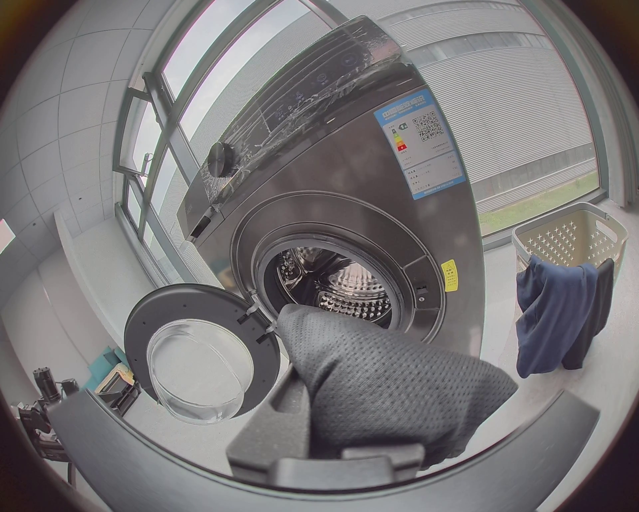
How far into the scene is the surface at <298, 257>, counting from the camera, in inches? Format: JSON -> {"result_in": 28.9}
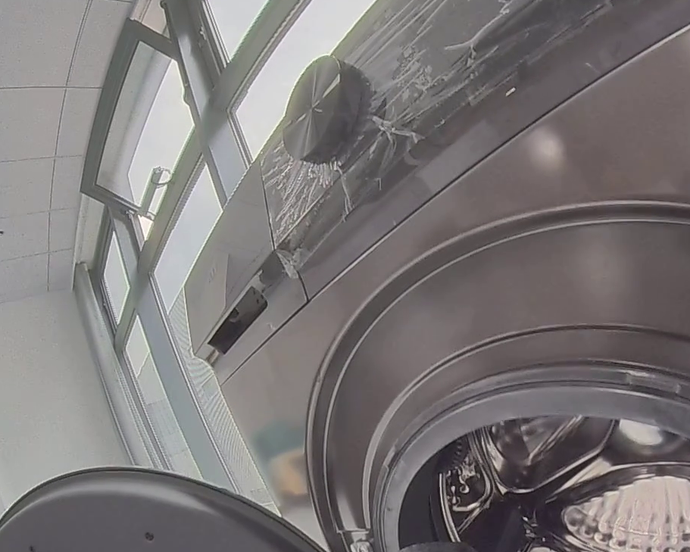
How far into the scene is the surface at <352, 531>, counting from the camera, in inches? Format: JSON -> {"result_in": 11.6}
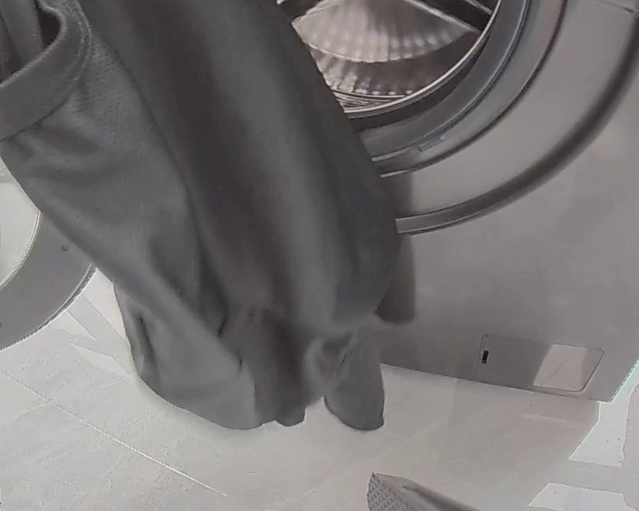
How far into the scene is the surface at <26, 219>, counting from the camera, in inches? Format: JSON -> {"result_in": 11.6}
